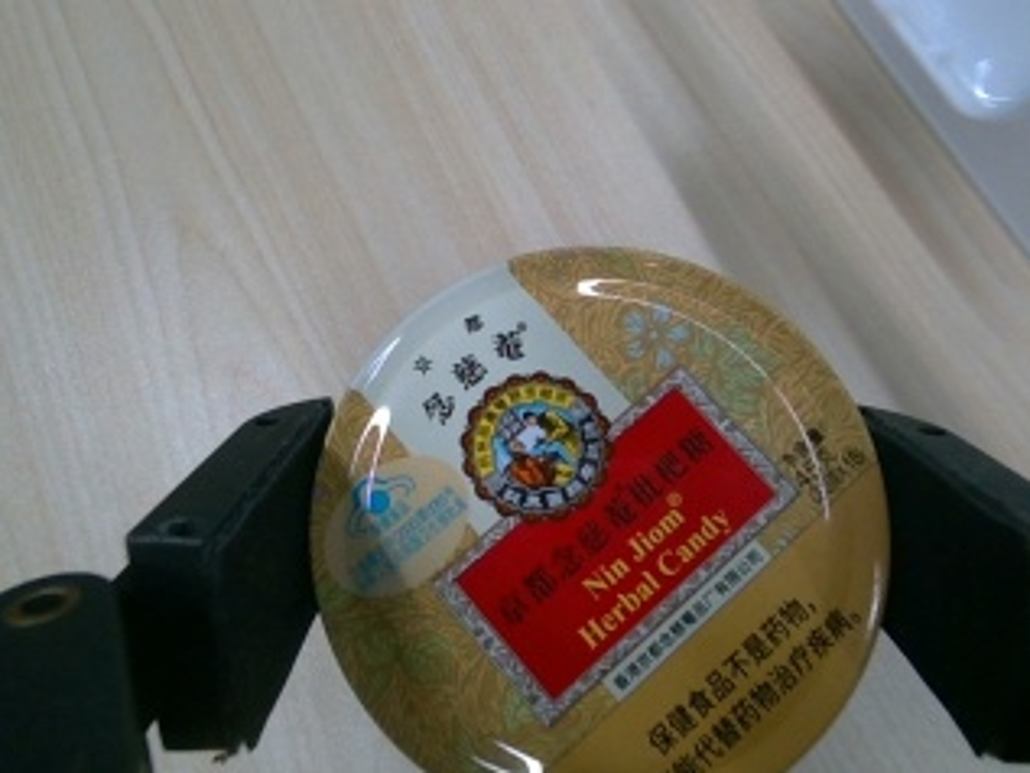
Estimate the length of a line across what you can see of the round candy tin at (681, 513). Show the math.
True size ≈ 6.0 cm
Edges: (316, 513), (885, 513)
Apparent size = 885 - 316 = 569 px
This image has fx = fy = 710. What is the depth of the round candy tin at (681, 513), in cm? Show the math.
Depth = focal length * true size / apparent size = 710 * 6.0 / 569 = 7.5 cm
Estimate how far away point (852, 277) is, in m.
0.158
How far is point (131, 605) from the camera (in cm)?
6.3
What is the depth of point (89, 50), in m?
0.182
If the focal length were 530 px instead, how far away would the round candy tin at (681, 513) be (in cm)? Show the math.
Depth = focal length * true size / apparent size = 530 * 6.0 / 569 = 5.6 cm
